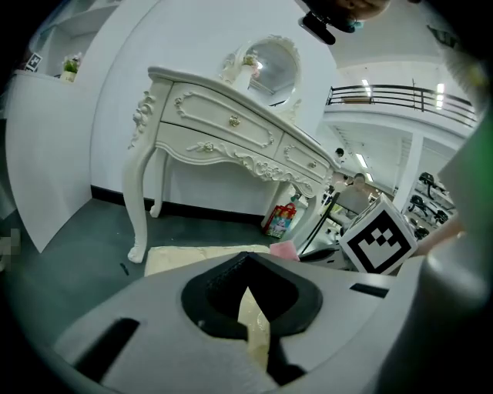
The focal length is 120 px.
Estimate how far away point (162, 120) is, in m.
0.252
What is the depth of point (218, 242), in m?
0.760
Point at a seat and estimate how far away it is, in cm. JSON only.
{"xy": [192, 257], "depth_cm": 15.5}
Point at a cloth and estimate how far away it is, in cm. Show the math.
Location: (283, 249)
Edges: (269, 250), (296, 250)
Span in pixels = 296 - 269 = 27 px
True span ≈ 4.9 cm
Distance from the camera = focal length · true span / span in pixels = 120 · 4.9 / 27 = 21.8 cm
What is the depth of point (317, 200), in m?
0.655
